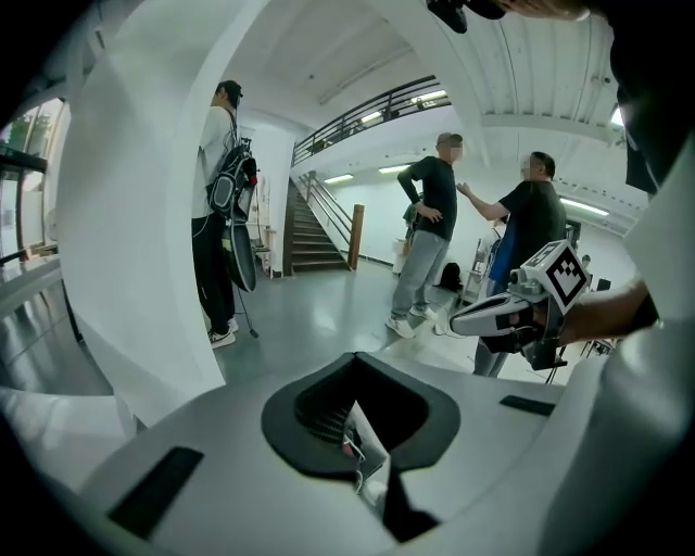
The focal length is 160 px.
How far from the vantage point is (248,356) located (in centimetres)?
84.7

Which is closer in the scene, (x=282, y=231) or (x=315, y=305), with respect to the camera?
(x=315, y=305)

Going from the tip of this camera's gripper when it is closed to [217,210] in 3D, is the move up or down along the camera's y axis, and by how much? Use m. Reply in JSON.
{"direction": "up", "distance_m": 0.403}

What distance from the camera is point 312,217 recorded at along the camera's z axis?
3690 mm

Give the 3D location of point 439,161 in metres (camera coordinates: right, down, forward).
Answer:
(0.683, -0.893, 1.015)

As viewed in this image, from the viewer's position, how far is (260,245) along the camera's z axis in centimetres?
205.9

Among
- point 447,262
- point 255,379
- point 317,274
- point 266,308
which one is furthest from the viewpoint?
point 447,262

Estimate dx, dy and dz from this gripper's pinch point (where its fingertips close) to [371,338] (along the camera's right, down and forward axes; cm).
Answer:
(16.4, 41.8, 112.1)

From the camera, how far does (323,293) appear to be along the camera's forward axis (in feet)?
6.22

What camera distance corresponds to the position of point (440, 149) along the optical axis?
102.0cm

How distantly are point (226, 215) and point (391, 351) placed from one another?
1339mm

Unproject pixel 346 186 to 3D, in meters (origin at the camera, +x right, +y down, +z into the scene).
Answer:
(-0.084, -2.689, 4.470)

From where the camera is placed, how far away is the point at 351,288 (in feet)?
7.20

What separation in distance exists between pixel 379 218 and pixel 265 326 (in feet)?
11.88

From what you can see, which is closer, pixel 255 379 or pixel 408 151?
pixel 255 379

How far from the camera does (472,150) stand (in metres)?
1.98

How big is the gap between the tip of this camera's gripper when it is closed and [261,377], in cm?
92.2

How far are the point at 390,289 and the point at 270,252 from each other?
69.65 inches

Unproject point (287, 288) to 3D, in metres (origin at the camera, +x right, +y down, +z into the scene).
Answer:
(-0.749, 0.127, 1.899)

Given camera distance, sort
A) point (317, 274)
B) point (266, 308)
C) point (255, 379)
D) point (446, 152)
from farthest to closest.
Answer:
point (317, 274), point (266, 308), point (446, 152), point (255, 379)

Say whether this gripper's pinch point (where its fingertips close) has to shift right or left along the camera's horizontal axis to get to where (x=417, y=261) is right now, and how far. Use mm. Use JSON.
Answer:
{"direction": "right", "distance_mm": 510}

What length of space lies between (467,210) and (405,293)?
2664 mm

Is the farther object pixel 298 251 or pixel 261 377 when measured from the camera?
pixel 298 251

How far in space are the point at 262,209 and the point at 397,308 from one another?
98.56 inches

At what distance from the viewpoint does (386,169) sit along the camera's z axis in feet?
10.17

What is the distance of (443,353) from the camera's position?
4.989 ft

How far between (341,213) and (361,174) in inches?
61.54
